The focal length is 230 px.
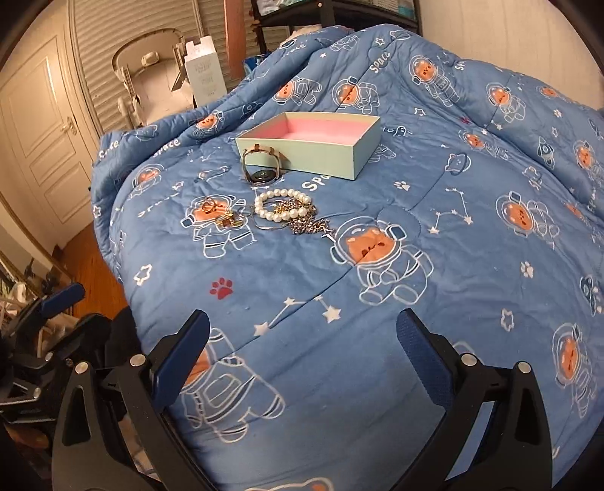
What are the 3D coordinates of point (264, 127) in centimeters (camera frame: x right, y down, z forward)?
(-6.8, -21.4, 38.9)

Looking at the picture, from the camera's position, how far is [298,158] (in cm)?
31.1

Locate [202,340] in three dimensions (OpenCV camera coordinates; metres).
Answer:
(-0.046, 0.046, 0.095)

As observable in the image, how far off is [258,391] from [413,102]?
1.877 ft

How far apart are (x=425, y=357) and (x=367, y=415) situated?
0.070 metres

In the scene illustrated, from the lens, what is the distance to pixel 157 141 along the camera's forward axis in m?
0.425

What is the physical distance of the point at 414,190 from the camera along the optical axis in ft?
0.876

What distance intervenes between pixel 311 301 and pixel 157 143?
50.6cm

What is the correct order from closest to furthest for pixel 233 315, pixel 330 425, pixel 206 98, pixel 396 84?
pixel 330 425
pixel 233 315
pixel 396 84
pixel 206 98

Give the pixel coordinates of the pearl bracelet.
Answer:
(281,205)

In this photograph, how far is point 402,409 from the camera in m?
0.108

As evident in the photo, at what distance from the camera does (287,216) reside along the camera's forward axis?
249 mm

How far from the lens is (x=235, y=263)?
21.0 centimetres

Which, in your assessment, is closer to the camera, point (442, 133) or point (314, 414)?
point (314, 414)

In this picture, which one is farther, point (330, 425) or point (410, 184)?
point (410, 184)

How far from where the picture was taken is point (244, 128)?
50.5 centimetres

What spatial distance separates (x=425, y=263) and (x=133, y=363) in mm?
219

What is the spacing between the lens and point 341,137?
0.400 metres
